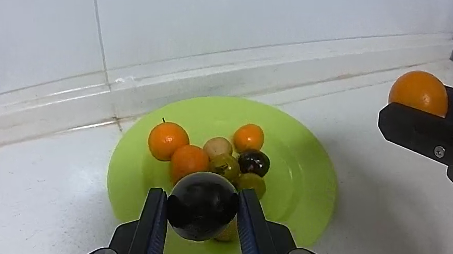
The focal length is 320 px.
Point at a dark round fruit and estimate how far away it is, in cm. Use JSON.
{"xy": [202, 212], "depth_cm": 11.1}
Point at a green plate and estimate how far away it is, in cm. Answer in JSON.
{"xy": [304, 158], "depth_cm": 31.5}
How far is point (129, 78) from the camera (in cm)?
36.2
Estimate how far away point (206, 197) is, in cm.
11.2
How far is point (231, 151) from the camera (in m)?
0.31
